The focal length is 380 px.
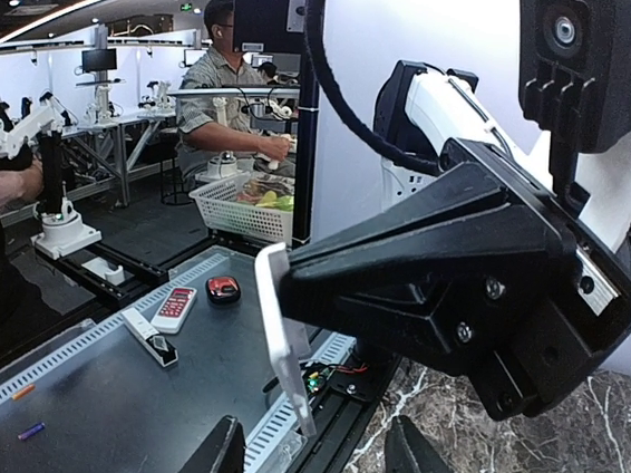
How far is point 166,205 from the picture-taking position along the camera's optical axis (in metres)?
3.291

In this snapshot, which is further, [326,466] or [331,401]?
[331,401]

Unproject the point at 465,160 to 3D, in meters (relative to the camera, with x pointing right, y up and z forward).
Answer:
(0.057, 0.029, 0.135)

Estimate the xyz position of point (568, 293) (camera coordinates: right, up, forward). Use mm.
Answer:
(81, -18, 103)

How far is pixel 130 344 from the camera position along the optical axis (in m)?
0.583

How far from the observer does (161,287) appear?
73.7 centimetres

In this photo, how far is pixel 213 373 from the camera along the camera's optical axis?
0.549m

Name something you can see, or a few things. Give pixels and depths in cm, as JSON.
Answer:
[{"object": "grey bench", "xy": [103, 417], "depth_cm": 43.4}]

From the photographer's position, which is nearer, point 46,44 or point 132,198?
point 46,44

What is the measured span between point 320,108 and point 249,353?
472mm

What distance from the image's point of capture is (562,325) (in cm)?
10.1

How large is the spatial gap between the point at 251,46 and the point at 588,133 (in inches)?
34.87

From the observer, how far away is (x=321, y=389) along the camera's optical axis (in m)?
0.536

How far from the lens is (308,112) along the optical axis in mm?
720

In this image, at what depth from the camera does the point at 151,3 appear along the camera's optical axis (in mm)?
4495

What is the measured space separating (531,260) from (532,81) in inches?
2.00

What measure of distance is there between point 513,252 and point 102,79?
339.6 centimetres
